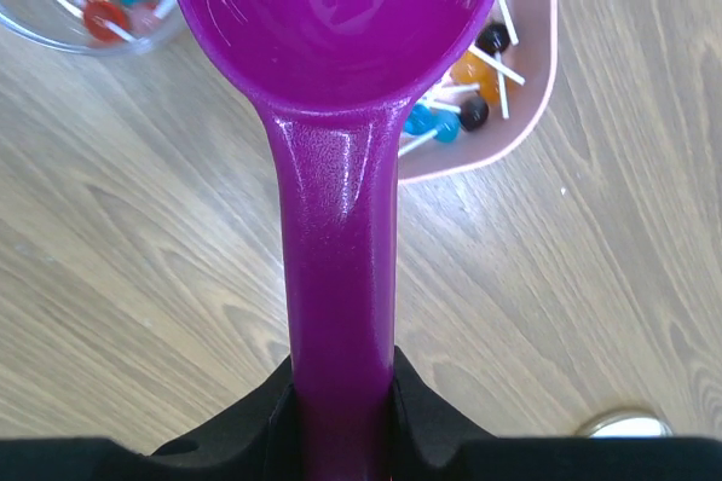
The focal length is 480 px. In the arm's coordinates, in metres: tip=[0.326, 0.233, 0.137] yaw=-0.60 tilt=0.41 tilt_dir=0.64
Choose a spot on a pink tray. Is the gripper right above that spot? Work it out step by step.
Pink tray: pixel (535, 57)
Going straight down, the gripper lands at: (348, 355)
Offset right in the image ≈ 0.096 m
Offset up in the image ≈ 0.080 m
Image right, in the arm's axes = (cos(yaw), sin(yaw)) = (cos(-0.60), sin(-0.60)) = (0.825, -0.565)
Image up, in the arm's axes = (-sin(yaw), cos(yaw)) = (0.565, 0.825)
Move = offset right * image right + offset up * image up = 0.096 * (0.825, -0.565) + 0.080 * (0.565, 0.825) = (0.124, 0.012) m
Goal = tip + move = (0.326, 0.233) + (0.124, 0.012) = (0.450, 0.245) m
Length of the move = sqrt(0.124^2 + 0.012^2) = 0.125 m
Lined up (within 0.02 m)? 0.125 >= 0.02, so no
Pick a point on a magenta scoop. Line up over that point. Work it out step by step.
Magenta scoop: pixel (333, 73)
Going straight down, the gripper lands at: (348, 355)
Offset right in the image ≈ -0.003 m
Offset up in the image ≈ 0.082 m
Image right, in the arm's axes = (cos(yaw), sin(yaw)) = (cos(-0.60), sin(-0.60)) = (0.825, -0.565)
Image up, in the arm's axes = (-sin(yaw), cos(yaw)) = (0.565, 0.825)
Move = offset right * image right + offset up * image up = -0.003 * (0.825, -0.565) + 0.082 * (0.565, 0.825) = (0.044, 0.069) m
Goal = tip + move = (0.326, 0.233) + (0.044, 0.069) = (0.370, 0.302) m
Length of the move = sqrt(0.044^2 + 0.069^2) = 0.082 m
Lined up before moving (within 0.02 m)? 0.082 >= 0.02, so no
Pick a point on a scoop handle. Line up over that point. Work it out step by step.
Scoop handle: pixel (335, 160)
Going straight down, the gripper lands at: (348, 355)
Offset right in the image ≈ -0.004 m
Offset up in the image ≈ 0.068 m
Image right, in the arm's axes = (cos(yaw), sin(yaw)) = (cos(-0.60), sin(-0.60)) = (0.825, -0.565)
Image up, in the arm's axes = (-sin(yaw), cos(yaw)) = (0.565, 0.825)
Move = offset right * image right + offset up * image up = -0.004 * (0.825, -0.565) + 0.068 * (0.565, 0.825) = (0.035, 0.058) m
Goal = tip + move = (0.326, 0.233) + (0.035, 0.058) = (0.361, 0.291) m
Length of the move = sqrt(0.035^2 + 0.058^2) = 0.068 m
Lined up before moving (within 0.02 m)? 0.068 >= 0.02, so no
